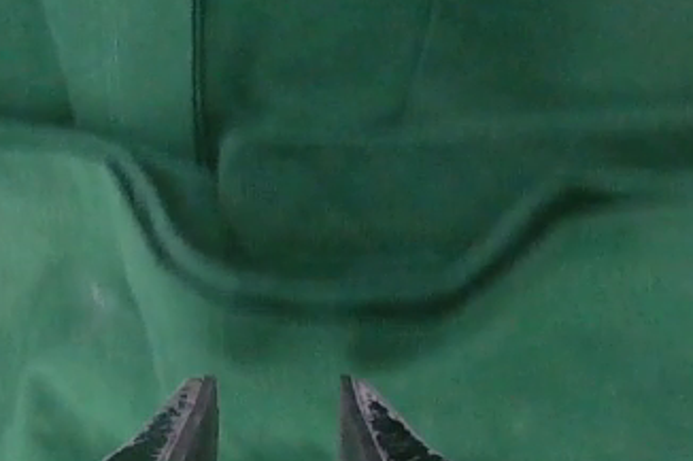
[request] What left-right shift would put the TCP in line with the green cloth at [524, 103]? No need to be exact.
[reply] I'd say 5 centimetres right.
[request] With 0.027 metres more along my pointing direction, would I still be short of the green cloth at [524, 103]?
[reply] Yes.
